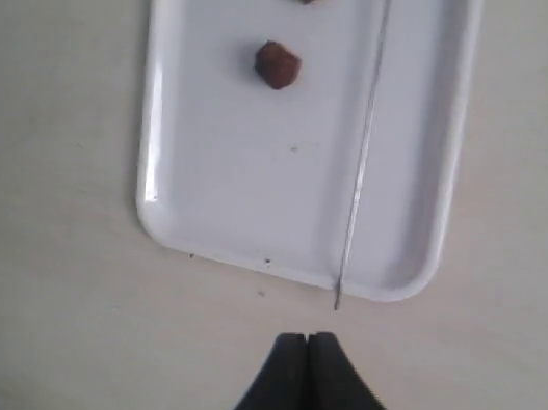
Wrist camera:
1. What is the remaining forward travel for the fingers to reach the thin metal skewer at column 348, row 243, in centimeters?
16.5 cm or so.
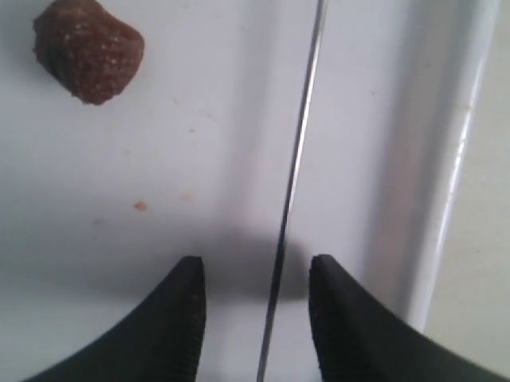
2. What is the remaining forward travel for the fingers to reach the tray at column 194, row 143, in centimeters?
1.2 cm or so.
